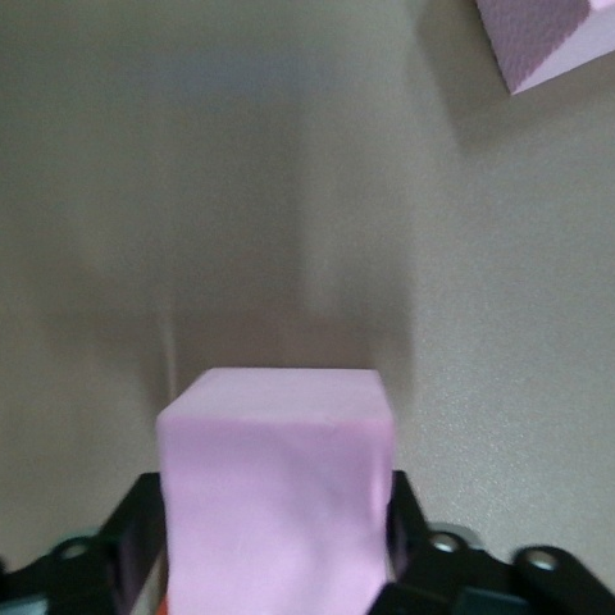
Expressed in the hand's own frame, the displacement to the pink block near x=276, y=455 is 0.00 m to the right, 0.02 m up and 0.03 m back.
